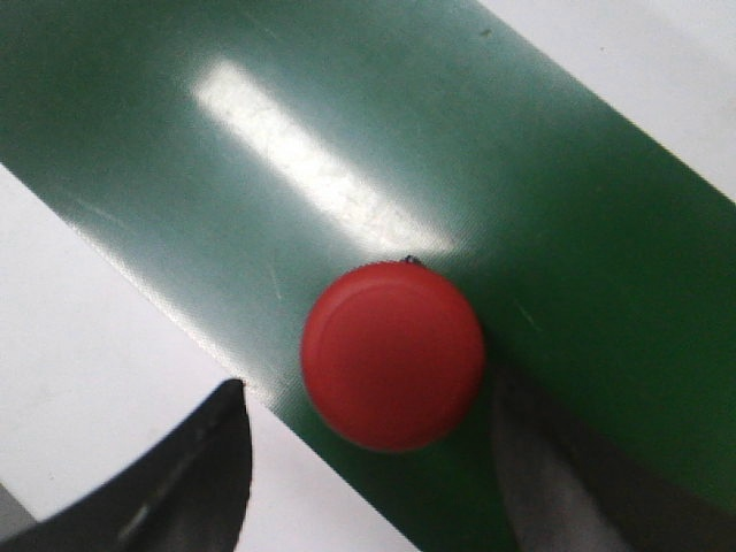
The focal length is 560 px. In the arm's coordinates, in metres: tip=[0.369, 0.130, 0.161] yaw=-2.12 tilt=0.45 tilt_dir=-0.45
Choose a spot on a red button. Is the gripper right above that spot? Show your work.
Red button: at (395, 355)
Spot straight below the gripper: (381, 409)
Error right in the image ≈ 0.004 m
Error up in the image ≈ 0.012 m
Image right, in the arm's axes = (cos(yaw), sin(yaw)) = (cos(-2.12), sin(-2.12)) = (-0.522, -0.853)
Image up, in the arm's axes = (-sin(yaw), cos(yaw)) = (0.853, -0.522)
Move = error right · image right + error up · image up = 0.004 · (-0.522, -0.853) + 0.012 · (0.853, -0.522) = (0.008, -0.010) m
New position = tip + move = (0.369, 0.130) + (0.008, -0.010) = (0.377, 0.120) m
Length of the move = √(0.008² + (-0.010)²) = 0.013 m
Lined up (within 0.02 m)? 0.013 < 0.02, so yes
